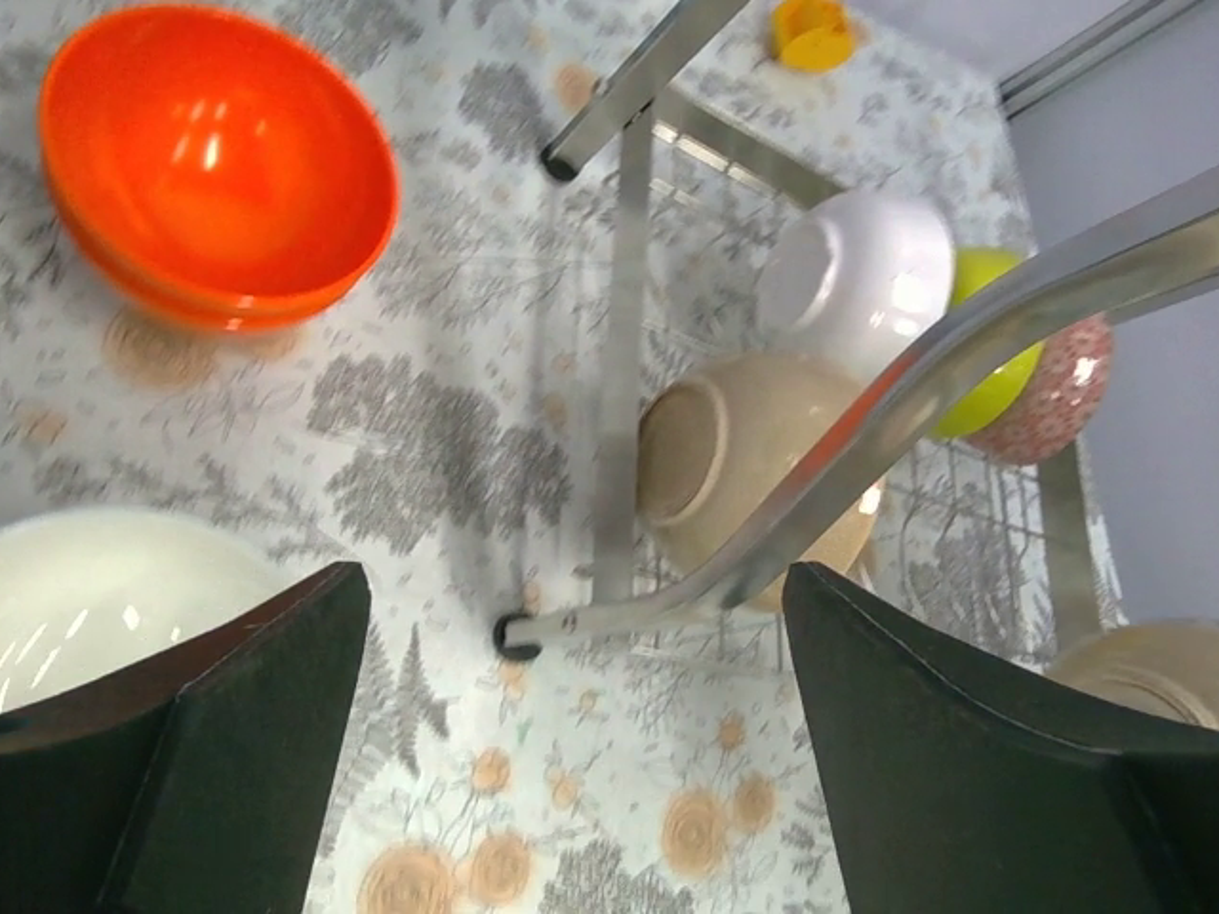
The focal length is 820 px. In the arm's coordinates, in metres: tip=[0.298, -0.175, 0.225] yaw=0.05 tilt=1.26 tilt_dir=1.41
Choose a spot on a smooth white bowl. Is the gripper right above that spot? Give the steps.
Smooth white bowl: pixel (80, 589)
Spot straight below the gripper: (285, 660)
Offset right in the picture ≈ -0.074 m
Offset up in the picture ≈ 0.010 m
Picture right, in the arm's axes = (cos(yaw), sin(yaw)) = (cos(0.05), sin(0.05)) = (0.999, 0.050)
Picture up, in the arm's axes = (-sin(yaw), cos(yaw)) = (-0.050, 0.999)
Move = offset right * picture right + offset up * picture up = -0.074 * (0.999, 0.050) + 0.010 * (-0.050, 0.999) = (-0.074, 0.006) m
New position = tip + move = (0.298, -0.175) + (-0.074, 0.006) = (0.224, -0.169) m
Length of the move = sqrt((-0.074)^2 + 0.006^2) = 0.074 m
Lined up (within 0.02 m)? 0.074 >= 0.02, so no
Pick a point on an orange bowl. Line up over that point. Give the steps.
Orange bowl: pixel (221, 176)
Spot straight below the gripper: (285, 660)
Offset right in the picture ≈ -0.056 m
Offset up in the picture ≈ 0.164 m
Picture right, in the arm's axes = (cos(yaw), sin(yaw)) = (cos(0.05), sin(0.05)) = (0.999, 0.050)
Picture up, in the arm's axes = (-sin(yaw), cos(yaw)) = (-0.050, 0.999)
Move = offset right * picture right + offset up * picture up = -0.056 * (0.999, 0.050) + 0.164 * (-0.050, 0.999) = (-0.064, 0.161) m
New position = tip + move = (0.298, -0.175) + (-0.064, 0.161) = (0.234, -0.014) m
Length of the move = sqrt((-0.064)^2 + 0.161^2) = 0.173 m
Lined up before the move (within 0.02 m)? 0.173 >= 0.02, so no
